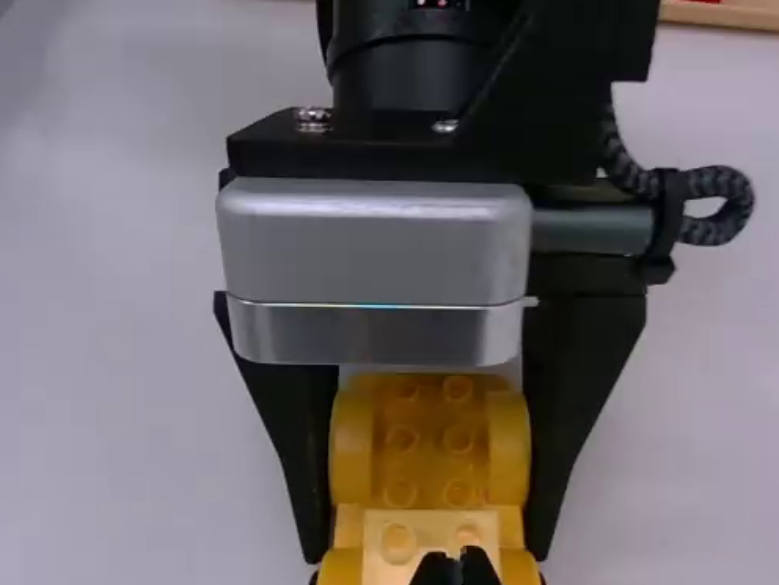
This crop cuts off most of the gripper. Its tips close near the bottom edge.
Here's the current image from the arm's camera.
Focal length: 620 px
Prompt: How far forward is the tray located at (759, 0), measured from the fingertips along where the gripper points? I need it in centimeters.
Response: 35.8

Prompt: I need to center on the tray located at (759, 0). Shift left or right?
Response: right

